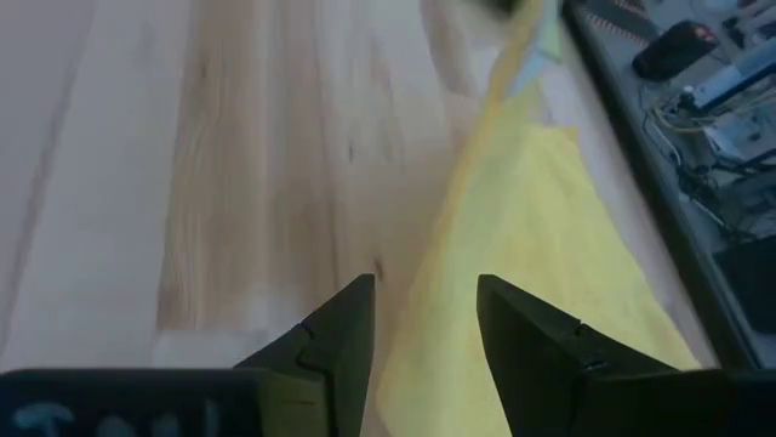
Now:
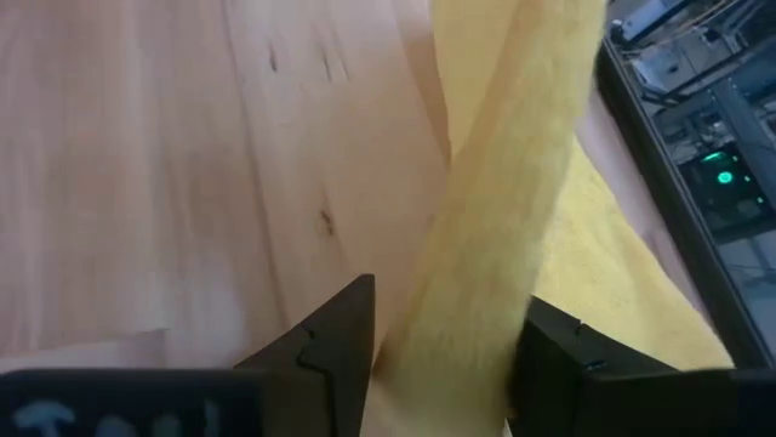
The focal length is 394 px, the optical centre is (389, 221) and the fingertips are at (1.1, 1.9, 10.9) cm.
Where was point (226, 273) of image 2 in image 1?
[306, 293]
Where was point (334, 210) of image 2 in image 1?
[383, 262]
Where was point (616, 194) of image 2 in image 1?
[647, 276]
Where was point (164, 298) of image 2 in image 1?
[268, 304]
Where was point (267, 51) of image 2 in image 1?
[347, 140]
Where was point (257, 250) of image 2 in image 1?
[329, 281]
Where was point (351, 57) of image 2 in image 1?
[409, 147]
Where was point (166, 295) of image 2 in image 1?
[269, 302]
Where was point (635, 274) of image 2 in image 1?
[655, 336]
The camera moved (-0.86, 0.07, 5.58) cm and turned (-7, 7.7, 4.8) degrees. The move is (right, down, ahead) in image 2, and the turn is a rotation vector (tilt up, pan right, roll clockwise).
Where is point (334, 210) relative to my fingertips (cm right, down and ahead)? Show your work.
Same point in image 1: (383, 262)
Lens distortion: small
With the camera's turn undone = (383, 262) rotated by (7, -7.7, -4.8) degrees = (331, 216)
Shift in y = 216 - 210 = 6 px, too small to triangulate
Estimated depth ~ 15.7 cm
Right of the camera = (x - centre x) * depth / focal length = (334 - 389) * 15.7 / 394 = -2.2 cm
Down from the camera = (y - centre y) * depth / focal length = (210 - 221) * 15.7 / 394 = -0.4 cm
Offset = (right, down, depth) - fingertips = (-2.2, -0.4, 15.7) - (1.1, 1.9, 10.9) = (-3.3, -2.3, 4.8) cm
Would closing now pinch that exact spot? no
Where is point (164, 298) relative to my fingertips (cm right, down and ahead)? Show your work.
Same point in image 1: (268, 304)
Lens distortion: small
With the camera's turn undone = (268, 304) rotated by (7, -7.7, -4.8) degrees = (216, 270)
Shift in x = 216 - 164 = 52 px
Pixels from centre = 216 - 389 = -173 px
Depth = (focal length * move right - pixels from centre * move ahead) / shift = (394 * (-0.86) - (-173) * 5.58) / 52 = (-338.84 - (-965.34)) / 52 = 626.5 / 52 = 12.0 cm
Right of the camera = (x - centre x) * depth / focal length = (164 - 389) * 12.0 / 394 = -6.9 cm
Down from the camera = (y - centre y) * depth / focal length = (298 - 221) * 12.0 / 394 = 2.3 cm
Offset = (right, down, depth) - fingertips = (-6.9, 2.3, 12.0) - (1.1, 1.9, 10.9) = (-8.0, 0.4, 1.1) cm
Would closing now pinch that exact spot? no
